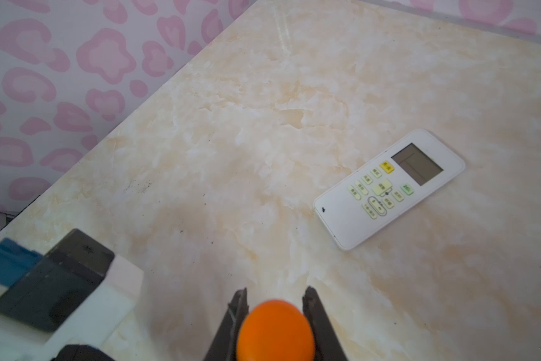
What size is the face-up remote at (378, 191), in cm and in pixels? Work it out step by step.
Actual span: about 13.2 cm
Opposite edges: (327, 228), (445, 145)
Span in the image = sqrt((445 - 327)^2 + (228 - 145)^2) = 144 px
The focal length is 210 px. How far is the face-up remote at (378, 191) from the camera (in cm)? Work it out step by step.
Distance = focal length * actual span / span in the image = 210 * 13.2 / 144 = 19.2 cm
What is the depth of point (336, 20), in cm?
33.9
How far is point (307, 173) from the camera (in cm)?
24.4
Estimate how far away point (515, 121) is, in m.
0.205
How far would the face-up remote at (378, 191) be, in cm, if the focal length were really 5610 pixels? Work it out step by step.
Distance = focal length * actual span / span in the image = 5610 * 13.2 / 144 = 514.2 cm
